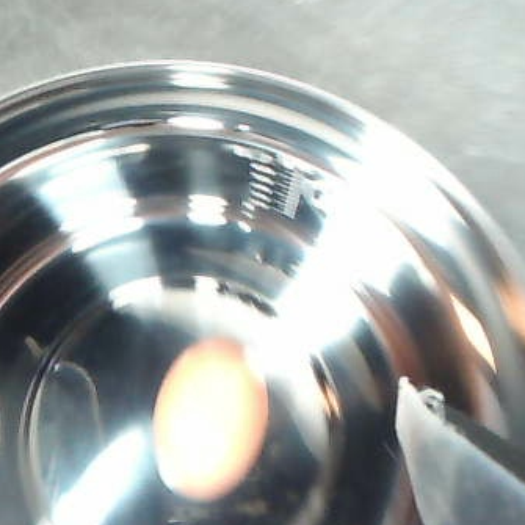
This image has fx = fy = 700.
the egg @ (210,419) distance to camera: 27 centimeters
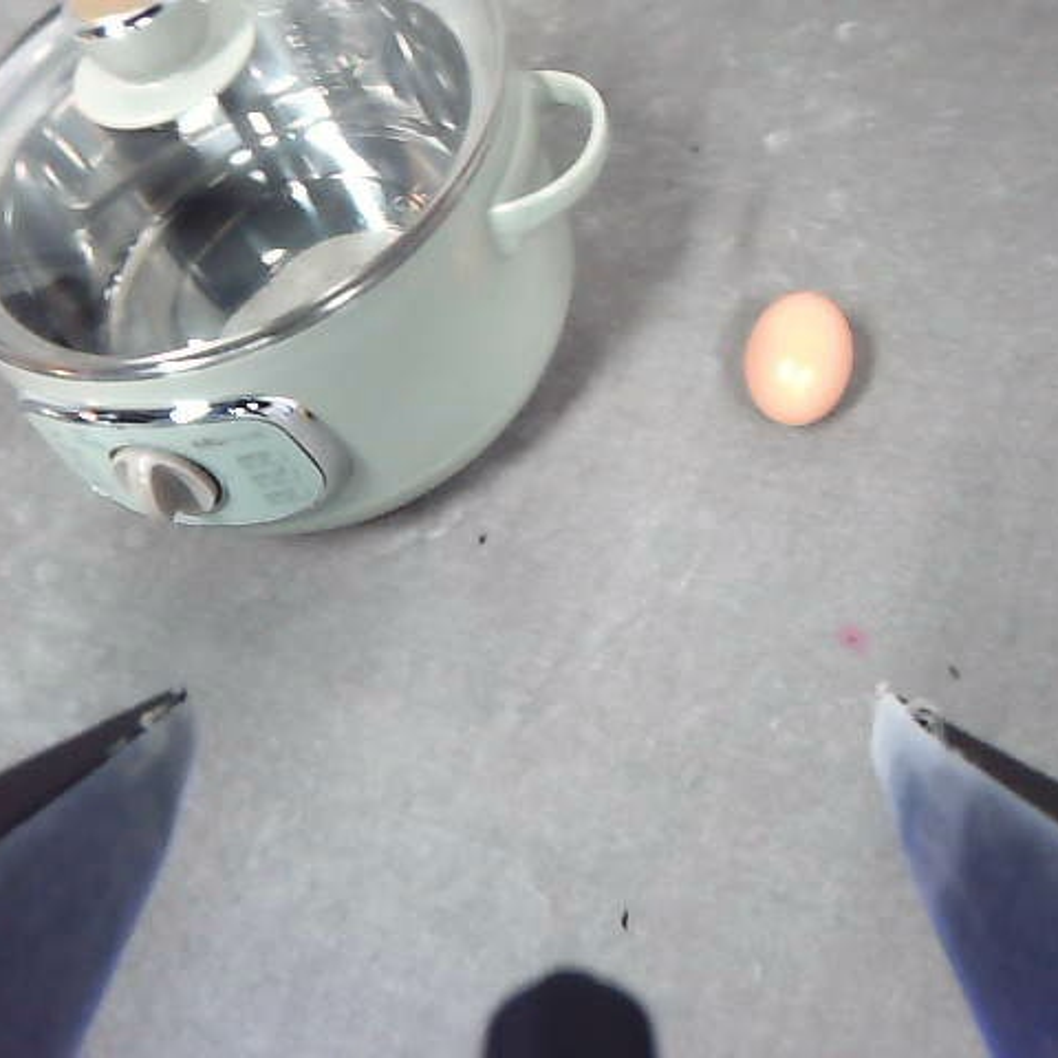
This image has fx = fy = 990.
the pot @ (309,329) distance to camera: 33 centimeters
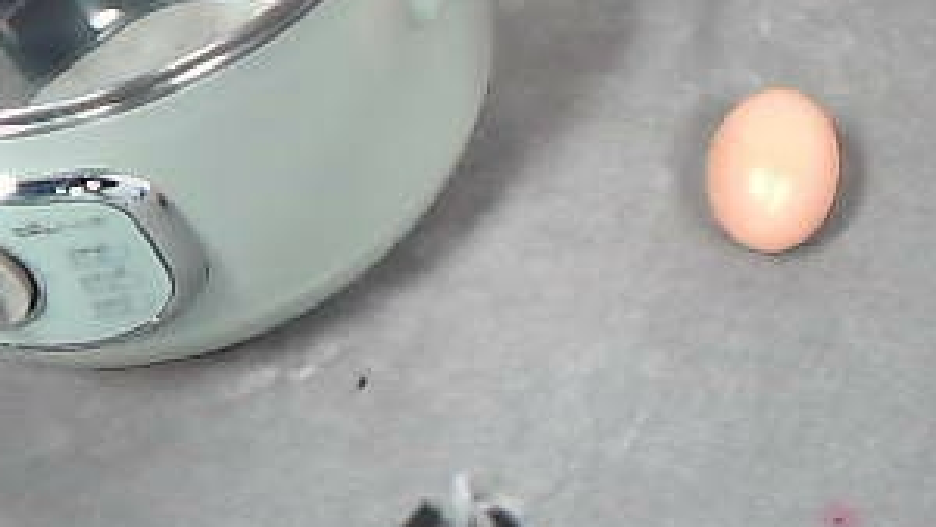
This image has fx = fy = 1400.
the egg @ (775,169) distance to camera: 45 centimeters
